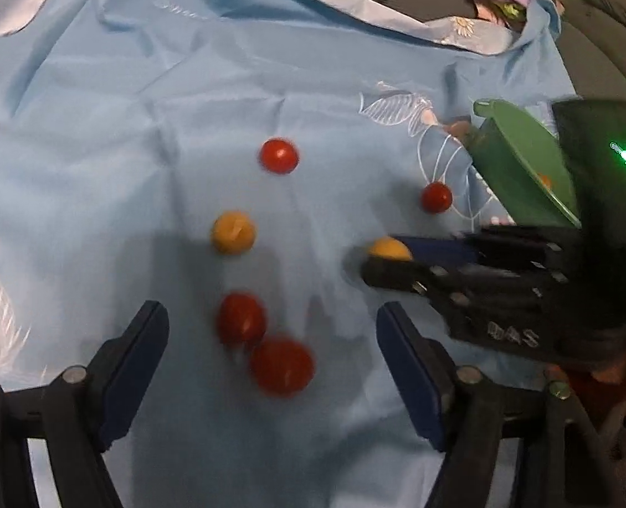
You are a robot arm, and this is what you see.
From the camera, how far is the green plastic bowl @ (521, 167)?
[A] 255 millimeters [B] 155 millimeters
A
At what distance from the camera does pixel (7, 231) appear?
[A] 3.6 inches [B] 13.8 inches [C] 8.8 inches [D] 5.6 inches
D
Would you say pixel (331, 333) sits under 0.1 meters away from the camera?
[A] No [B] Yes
A
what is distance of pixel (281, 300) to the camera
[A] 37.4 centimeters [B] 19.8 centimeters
B
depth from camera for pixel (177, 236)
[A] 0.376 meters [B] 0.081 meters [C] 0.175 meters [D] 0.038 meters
C
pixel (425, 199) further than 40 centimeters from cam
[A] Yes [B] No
B
